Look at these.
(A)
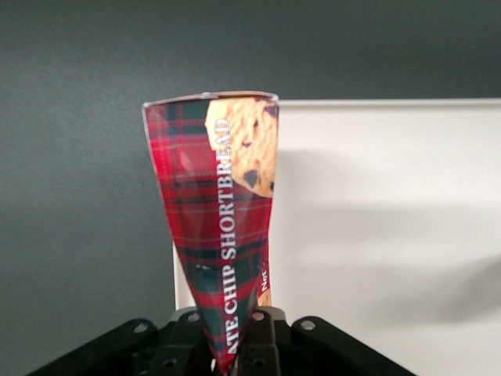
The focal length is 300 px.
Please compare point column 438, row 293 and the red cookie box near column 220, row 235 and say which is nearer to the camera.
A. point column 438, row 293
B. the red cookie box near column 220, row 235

B

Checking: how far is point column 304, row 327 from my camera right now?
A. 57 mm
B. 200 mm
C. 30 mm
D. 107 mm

D

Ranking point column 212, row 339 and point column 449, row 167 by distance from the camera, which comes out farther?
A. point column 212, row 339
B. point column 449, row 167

B

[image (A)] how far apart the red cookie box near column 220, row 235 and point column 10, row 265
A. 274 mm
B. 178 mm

A

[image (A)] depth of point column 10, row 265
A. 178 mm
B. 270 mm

B

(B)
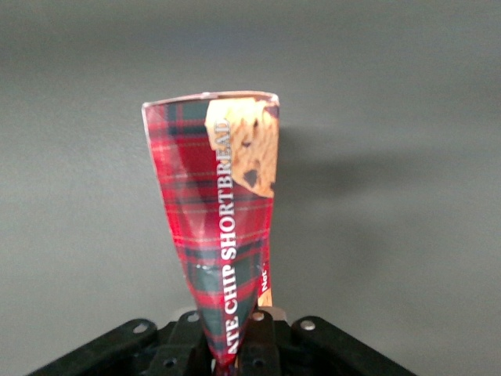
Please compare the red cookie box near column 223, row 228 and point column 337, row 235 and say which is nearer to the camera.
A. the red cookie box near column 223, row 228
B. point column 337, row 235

A

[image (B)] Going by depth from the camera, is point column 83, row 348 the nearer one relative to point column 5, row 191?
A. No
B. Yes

B

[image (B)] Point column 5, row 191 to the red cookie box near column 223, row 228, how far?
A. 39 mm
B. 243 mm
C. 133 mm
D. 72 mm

B

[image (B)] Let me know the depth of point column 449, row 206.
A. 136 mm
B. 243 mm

B

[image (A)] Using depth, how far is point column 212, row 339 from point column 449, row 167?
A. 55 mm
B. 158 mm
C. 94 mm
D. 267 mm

D

